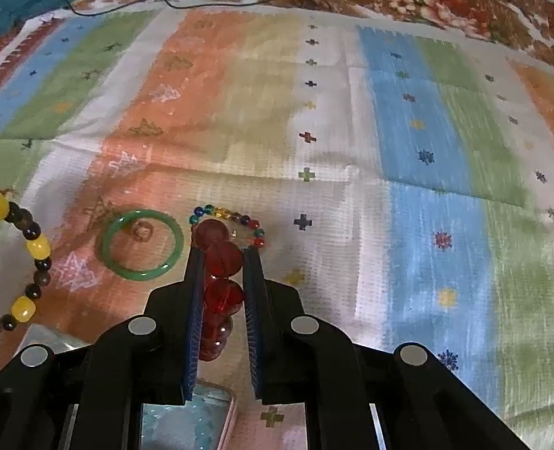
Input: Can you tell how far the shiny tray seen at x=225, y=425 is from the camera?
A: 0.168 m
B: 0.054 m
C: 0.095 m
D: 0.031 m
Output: A
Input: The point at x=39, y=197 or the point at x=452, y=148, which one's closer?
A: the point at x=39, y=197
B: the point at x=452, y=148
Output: A
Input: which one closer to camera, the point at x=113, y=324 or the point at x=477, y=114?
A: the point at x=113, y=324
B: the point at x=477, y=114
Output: A
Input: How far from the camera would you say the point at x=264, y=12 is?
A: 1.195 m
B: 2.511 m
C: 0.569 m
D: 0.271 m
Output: C
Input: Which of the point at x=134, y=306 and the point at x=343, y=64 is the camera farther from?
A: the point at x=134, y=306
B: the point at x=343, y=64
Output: B
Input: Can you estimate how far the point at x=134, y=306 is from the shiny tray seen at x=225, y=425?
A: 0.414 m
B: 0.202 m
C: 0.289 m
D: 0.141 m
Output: D
